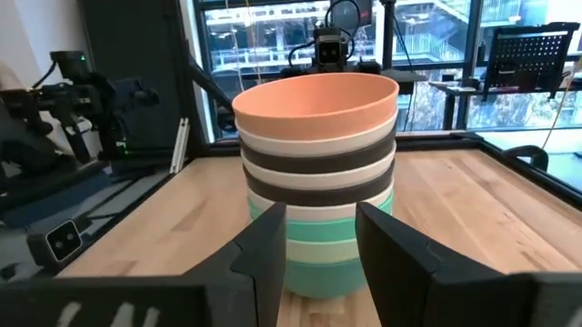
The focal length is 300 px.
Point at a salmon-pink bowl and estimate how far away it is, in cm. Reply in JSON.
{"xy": [332, 104], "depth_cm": 33.6}
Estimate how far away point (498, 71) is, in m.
2.082
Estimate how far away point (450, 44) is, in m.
3.617
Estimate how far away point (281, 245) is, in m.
0.086
